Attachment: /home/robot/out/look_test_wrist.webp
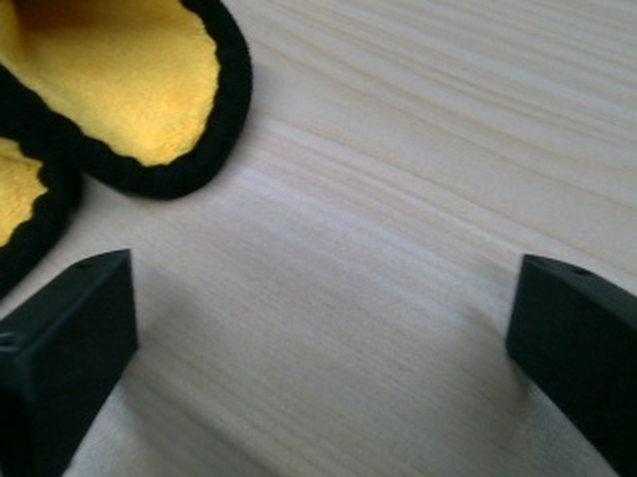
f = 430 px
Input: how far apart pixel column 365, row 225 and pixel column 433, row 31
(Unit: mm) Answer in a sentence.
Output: The direct distance between pixel column 365, row 225 and pixel column 433, row 31 works out to 84 mm.
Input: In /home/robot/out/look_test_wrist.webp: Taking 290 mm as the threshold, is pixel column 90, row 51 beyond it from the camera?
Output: No
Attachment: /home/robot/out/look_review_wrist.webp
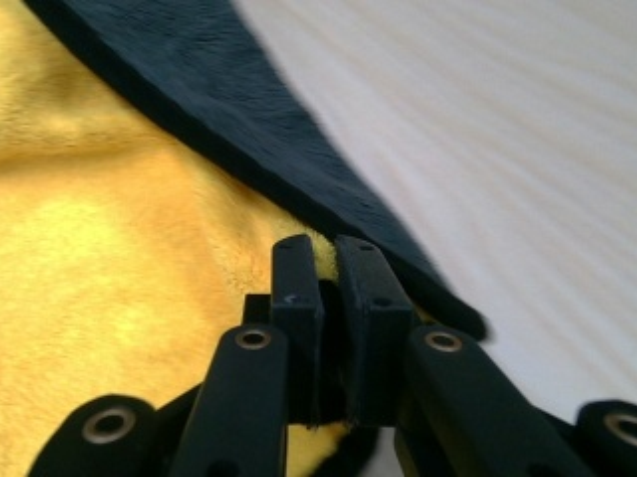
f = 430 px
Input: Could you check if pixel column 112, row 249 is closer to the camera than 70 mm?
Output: No
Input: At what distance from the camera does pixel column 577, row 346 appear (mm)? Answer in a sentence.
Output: Pixel column 577, row 346 appears at a camera distance of 146 mm.
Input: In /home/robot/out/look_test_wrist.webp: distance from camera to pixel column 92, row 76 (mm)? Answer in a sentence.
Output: The distance from the camera to pixel column 92, row 76 is 124 mm.
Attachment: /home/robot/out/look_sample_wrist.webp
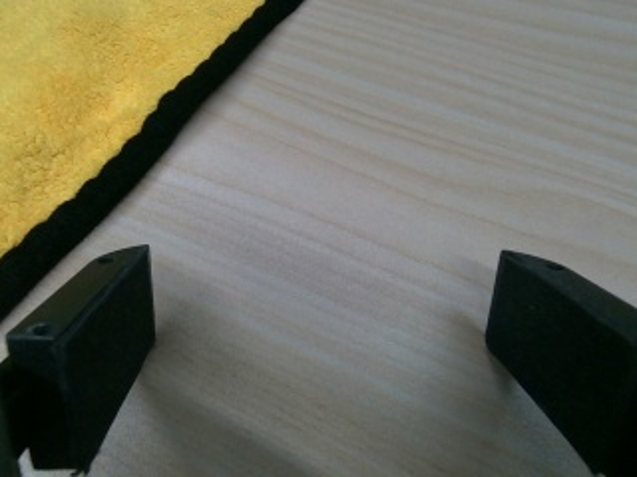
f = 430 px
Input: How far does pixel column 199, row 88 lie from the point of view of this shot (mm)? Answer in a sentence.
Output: The depth of pixel column 199, row 88 is 140 mm.
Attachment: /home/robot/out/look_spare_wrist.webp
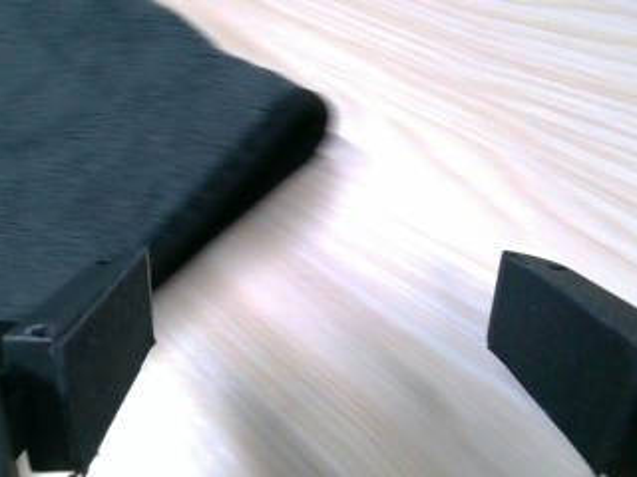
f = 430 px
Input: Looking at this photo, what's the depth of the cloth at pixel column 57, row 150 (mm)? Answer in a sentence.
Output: The cloth at pixel column 57, row 150 has a depth from the camera of 167 mm.
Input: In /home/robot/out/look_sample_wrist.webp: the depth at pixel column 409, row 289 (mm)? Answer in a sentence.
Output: The camera depth at pixel column 409, row 289 is 111 mm.
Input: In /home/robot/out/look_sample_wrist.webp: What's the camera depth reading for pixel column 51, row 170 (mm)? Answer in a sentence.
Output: The depth of pixel column 51, row 170 is 118 mm.
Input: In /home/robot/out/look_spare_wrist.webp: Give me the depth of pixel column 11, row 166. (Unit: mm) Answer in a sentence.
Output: Measured from the camera, pixel column 11, row 166 is 166 mm away.
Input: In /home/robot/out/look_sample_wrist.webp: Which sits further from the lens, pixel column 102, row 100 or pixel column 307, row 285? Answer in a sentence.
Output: Comparing how far pixel column 307, row 285 and pixel column 102, row 100 are from the camera, the farther is pixel column 102, row 100.
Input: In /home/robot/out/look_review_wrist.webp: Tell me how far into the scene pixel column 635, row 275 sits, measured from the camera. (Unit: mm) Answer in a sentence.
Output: Seen from the camera, pixel column 635, row 275 lies at a depth of 160 mm.
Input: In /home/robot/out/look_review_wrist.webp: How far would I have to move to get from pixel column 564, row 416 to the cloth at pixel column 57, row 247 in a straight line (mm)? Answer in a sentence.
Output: The Euclidean distance from pixel column 564, row 416 to the cloth at pixel column 57, row 247 measures 168 mm.
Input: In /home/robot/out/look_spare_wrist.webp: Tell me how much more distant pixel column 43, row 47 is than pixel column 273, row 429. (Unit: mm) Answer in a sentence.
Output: Subtracting the depth of pixel column 273, row 429 from that of pixel column 43, row 47 gives 75 mm.
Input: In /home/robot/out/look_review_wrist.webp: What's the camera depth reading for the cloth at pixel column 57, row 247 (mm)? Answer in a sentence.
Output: The cloth at pixel column 57, row 247 has a depth from the camera of 138 mm.
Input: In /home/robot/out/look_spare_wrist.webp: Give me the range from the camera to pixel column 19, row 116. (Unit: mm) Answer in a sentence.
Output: Pixel column 19, row 116 has a depth from the camera of 177 mm.
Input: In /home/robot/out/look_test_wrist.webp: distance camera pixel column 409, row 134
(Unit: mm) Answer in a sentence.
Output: Pixel column 409, row 134 lies at roughly 132 mm from the camera.
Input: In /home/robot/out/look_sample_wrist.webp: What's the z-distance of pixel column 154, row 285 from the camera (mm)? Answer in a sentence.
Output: The depth of pixel column 154, row 285 is 106 mm.
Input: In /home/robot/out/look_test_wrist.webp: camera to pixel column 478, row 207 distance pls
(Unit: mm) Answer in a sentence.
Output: Pixel column 478, row 207 has a depth from the camera of 122 mm.
